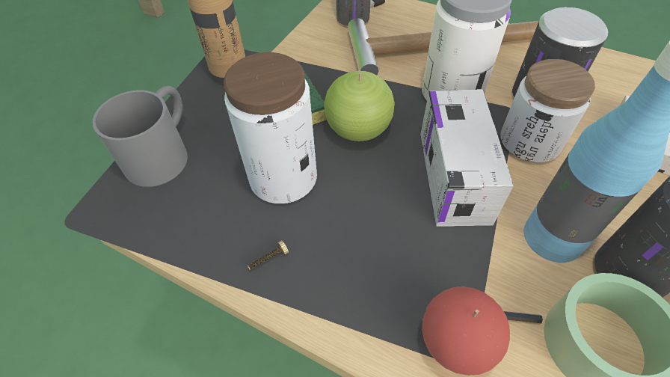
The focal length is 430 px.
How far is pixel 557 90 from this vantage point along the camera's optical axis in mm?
439

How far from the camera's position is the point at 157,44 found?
1677 millimetres

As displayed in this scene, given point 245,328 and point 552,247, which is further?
point 245,328

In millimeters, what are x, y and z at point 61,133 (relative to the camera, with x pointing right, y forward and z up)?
(-885, 1403, 178)

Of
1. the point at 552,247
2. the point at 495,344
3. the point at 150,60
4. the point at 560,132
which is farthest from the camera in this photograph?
the point at 150,60

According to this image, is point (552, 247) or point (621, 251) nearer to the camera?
point (621, 251)

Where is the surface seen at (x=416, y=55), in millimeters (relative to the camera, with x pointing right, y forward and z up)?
(120, 638, 195)

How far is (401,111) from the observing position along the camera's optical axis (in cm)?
56.8

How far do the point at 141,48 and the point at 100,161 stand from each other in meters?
0.569

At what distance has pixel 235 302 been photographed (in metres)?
0.419

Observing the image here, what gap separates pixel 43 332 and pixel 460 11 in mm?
1120

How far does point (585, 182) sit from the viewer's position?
0.349 meters

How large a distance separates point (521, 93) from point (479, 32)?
0.080m

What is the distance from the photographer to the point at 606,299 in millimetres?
397

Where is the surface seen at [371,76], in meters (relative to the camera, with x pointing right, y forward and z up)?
(0.042, 0.497, 0.128)

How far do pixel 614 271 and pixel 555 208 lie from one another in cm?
8.2

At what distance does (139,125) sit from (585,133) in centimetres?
46.9

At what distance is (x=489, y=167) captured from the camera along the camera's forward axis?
41.8 cm

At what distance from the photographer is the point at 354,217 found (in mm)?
473

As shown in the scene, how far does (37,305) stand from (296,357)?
653 mm

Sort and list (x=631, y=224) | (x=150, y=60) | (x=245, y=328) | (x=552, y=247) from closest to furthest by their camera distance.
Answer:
(x=631, y=224) < (x=552, y=247) < (x=245, y=328) < (x=150, y=60)

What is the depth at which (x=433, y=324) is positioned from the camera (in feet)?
1.148
